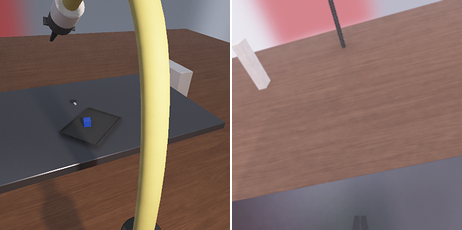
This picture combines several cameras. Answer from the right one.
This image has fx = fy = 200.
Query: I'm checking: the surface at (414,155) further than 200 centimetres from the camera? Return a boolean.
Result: false
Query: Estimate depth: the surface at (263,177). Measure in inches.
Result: about 62.7 inches
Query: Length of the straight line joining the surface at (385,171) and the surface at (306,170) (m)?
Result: about 1.153 metres
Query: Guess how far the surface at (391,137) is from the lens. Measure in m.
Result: about 1.540 metres
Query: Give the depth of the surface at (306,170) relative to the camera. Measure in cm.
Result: about 152.6 centimetres
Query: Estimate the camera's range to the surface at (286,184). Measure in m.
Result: about 1.478 metres
